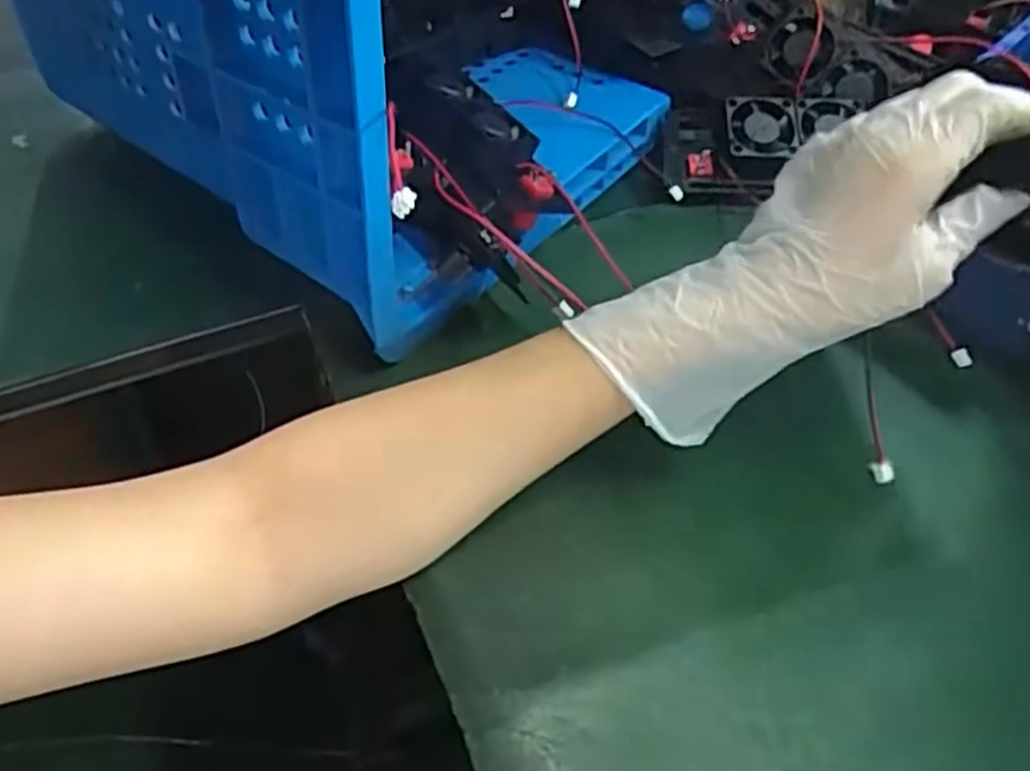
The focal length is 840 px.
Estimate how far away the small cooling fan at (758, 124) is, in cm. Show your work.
Endpoints: (726, 128), (798, 128)
Actual size ~ 4.3 cm
Size in pixels = 798 - 726 = 72 px
Distance = focal length * actual size / size in pixels = 840 * 4.3 / 72 = 50.2 cm
